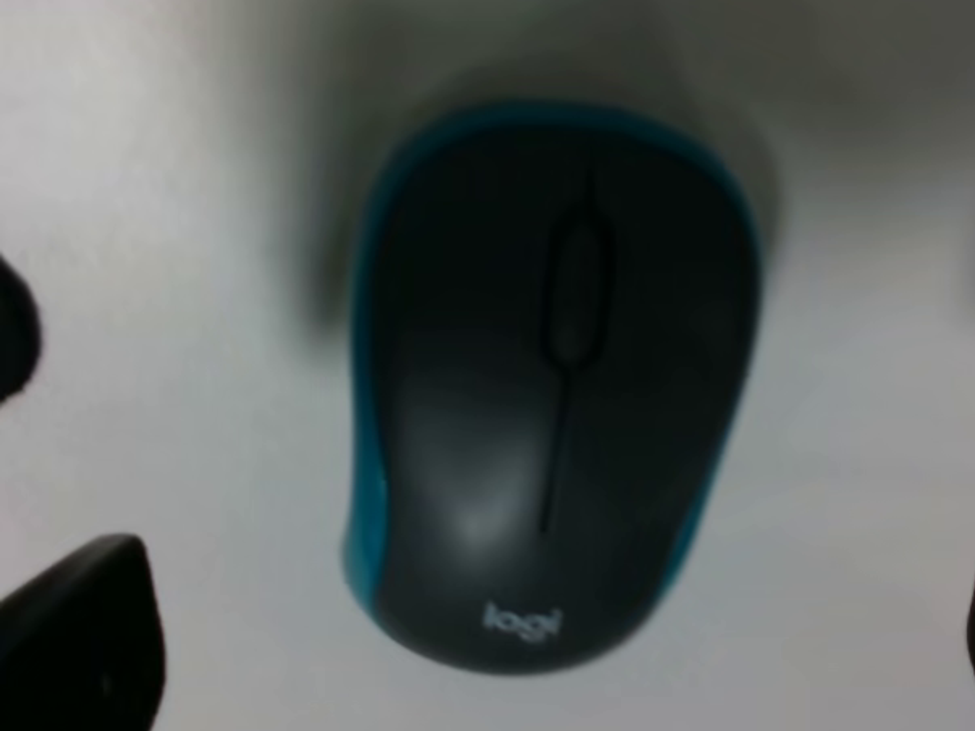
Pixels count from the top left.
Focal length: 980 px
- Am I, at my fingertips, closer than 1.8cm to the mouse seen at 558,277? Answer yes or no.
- no
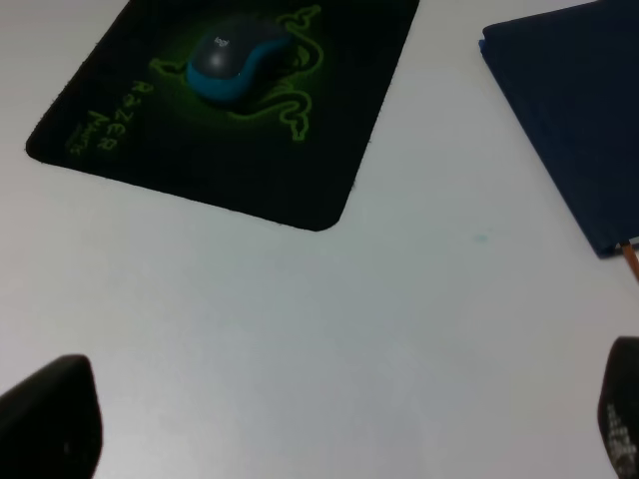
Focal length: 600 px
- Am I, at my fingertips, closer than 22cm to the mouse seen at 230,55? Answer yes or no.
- no
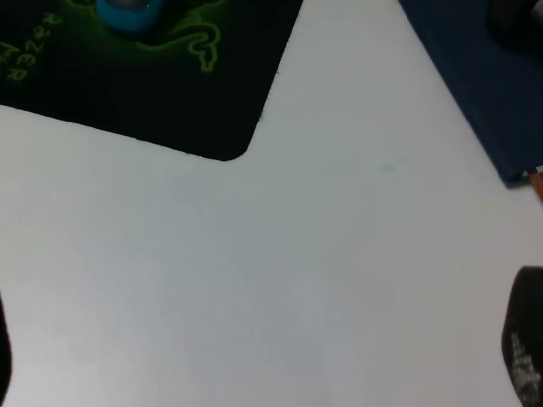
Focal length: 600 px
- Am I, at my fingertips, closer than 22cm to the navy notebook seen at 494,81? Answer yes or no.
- no
